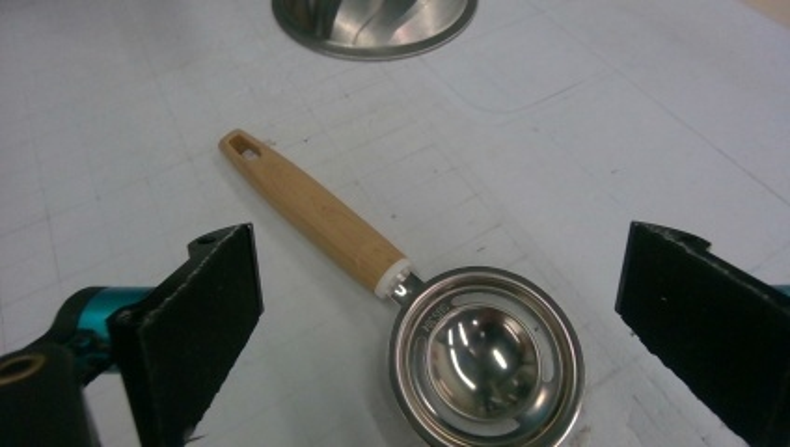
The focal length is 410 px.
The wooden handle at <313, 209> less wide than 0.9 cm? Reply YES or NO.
NO.
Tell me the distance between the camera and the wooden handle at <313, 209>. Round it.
18 cm.
